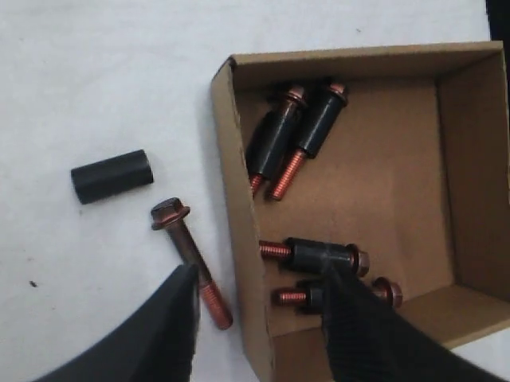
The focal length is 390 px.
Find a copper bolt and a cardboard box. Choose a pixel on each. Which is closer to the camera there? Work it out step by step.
Copper bolt: at (298, 158), depth ≈ 20.5 cm
Cardboard box: at (406, 182), depth ≈ 24.0 cm
Compare the depths: 20.5 < 24.0
Closer: copper bolt
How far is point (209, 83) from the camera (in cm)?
20.2
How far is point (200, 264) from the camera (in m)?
0.196
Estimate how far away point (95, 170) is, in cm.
17.5
